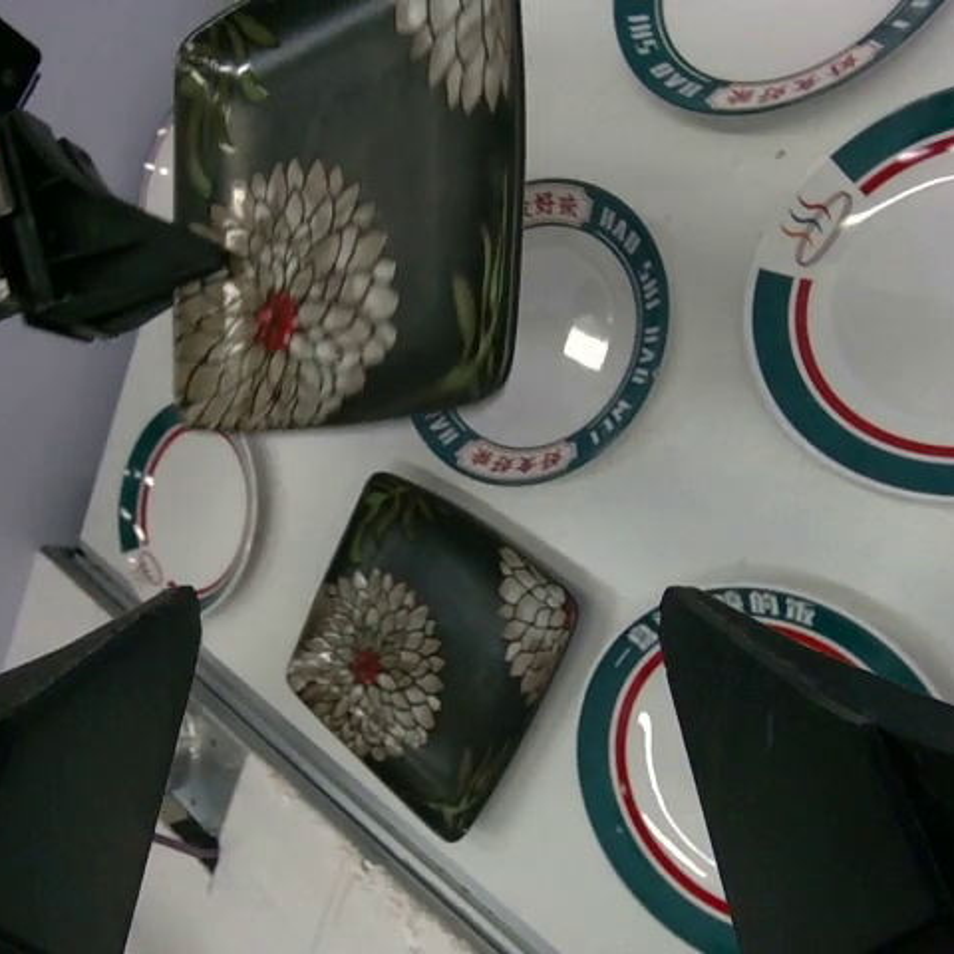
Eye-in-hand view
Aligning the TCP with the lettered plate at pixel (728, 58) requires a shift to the right.
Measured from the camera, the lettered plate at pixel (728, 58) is 45.3 centimeters away.
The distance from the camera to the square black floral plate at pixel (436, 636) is 53.9 centimeters.
